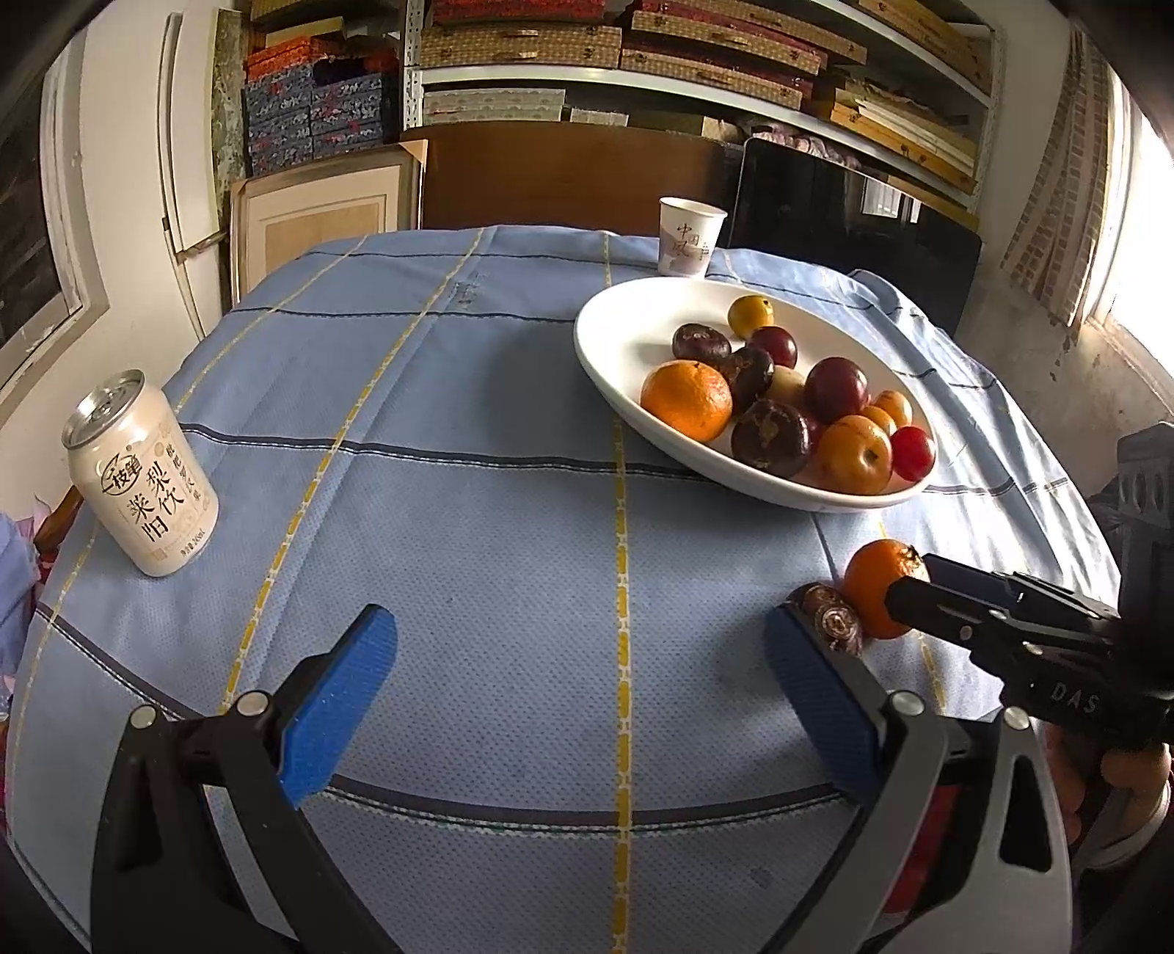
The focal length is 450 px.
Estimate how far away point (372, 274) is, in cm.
40.2
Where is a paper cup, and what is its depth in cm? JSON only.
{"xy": [690, 227], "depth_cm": 39.6}
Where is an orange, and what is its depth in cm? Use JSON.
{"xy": [690, 395], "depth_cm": 20.9}
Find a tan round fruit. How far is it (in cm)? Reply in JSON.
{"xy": [752, 312], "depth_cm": 31.9}
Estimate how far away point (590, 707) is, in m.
0.149
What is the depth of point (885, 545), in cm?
16.6
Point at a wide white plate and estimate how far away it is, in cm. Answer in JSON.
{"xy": [625, 326], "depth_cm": 30.8}
